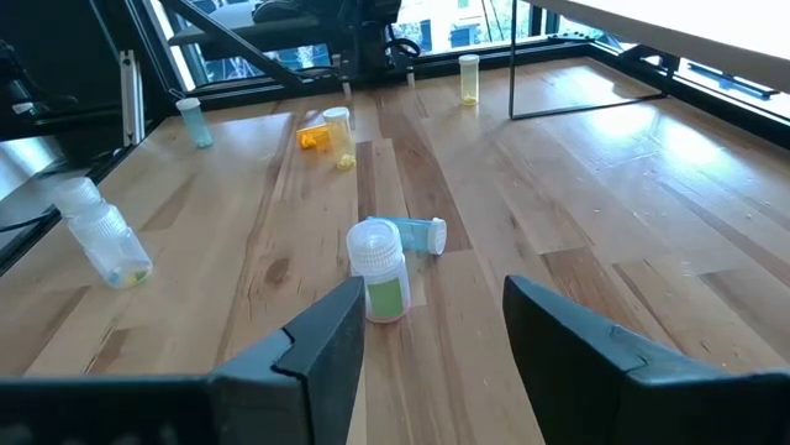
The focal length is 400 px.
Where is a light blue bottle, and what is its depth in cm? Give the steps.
Position in the image: (188, 105)
Opposite edges: (186, 99), (207, 146)
Span in the image = √((207 − 186)² + (146 − 99)²) = 51 px
True span ≈ 6.8 cm
Distance = focal length × true span / span in the image = 400 × 6.8 / 51 = 53.3 cm
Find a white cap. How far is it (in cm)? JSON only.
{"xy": [75, 195], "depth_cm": 33.0}
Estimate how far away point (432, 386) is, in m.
0.217
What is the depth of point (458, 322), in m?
0.252
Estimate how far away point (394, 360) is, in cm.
23.4
